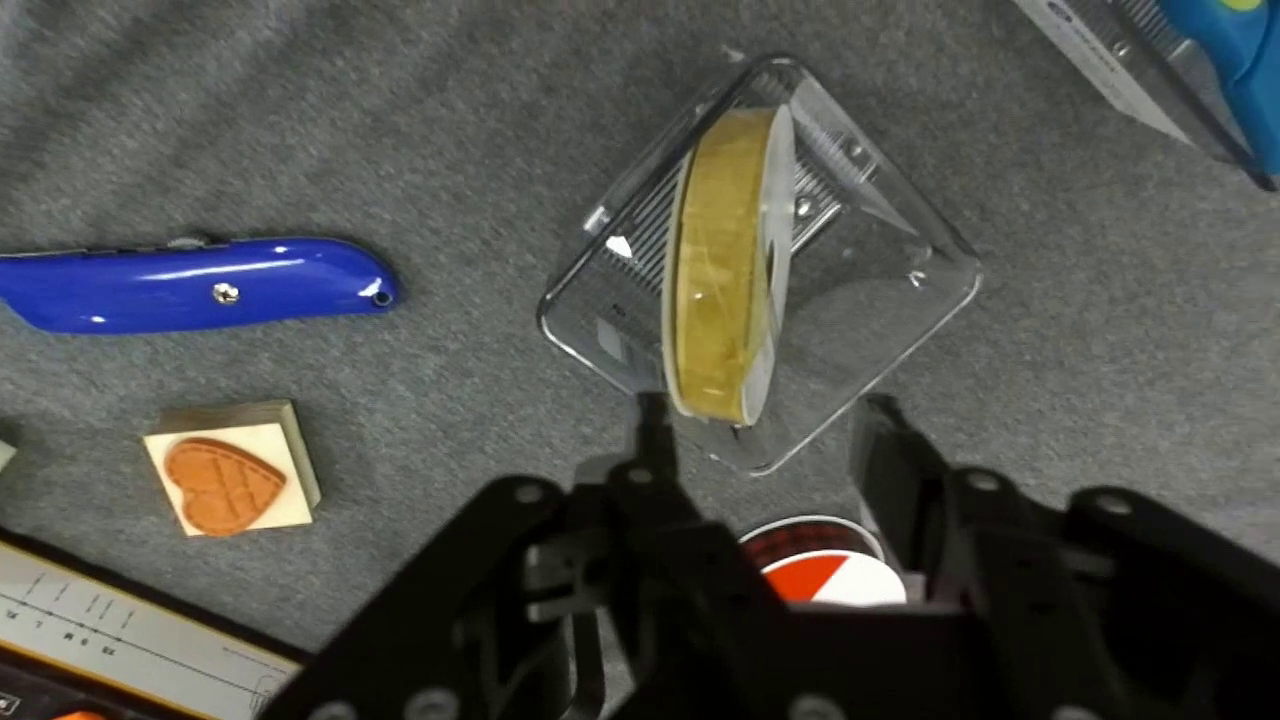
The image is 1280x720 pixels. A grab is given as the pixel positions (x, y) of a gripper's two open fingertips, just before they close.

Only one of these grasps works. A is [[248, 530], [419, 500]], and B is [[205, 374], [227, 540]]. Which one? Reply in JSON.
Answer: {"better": "B", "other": "slips"}

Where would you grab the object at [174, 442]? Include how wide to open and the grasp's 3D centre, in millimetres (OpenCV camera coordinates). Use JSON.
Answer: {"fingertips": [[151, 469], [333, 452]], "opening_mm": 75, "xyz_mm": [-170, 42, 316]}

